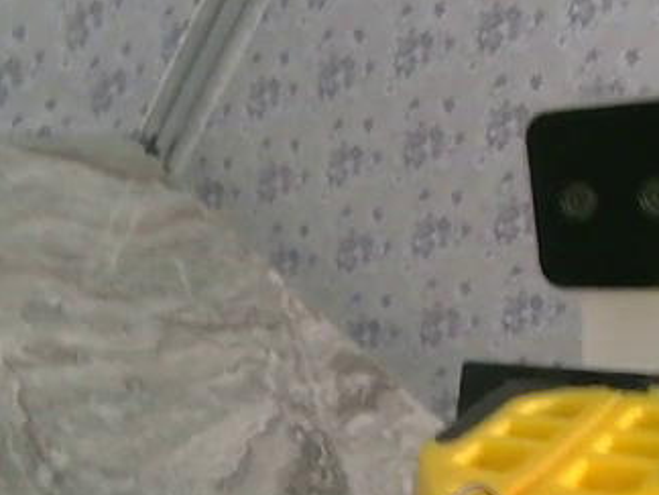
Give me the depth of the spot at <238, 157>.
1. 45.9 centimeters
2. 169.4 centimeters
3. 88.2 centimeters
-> 3.
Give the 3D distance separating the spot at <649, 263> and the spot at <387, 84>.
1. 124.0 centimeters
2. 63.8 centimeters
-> 2.
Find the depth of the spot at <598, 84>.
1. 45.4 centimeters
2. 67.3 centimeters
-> 2.
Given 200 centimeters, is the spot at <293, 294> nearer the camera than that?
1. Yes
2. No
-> 1.
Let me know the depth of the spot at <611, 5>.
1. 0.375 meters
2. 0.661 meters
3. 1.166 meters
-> 2.
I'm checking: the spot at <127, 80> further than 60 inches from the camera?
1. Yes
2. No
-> 2.
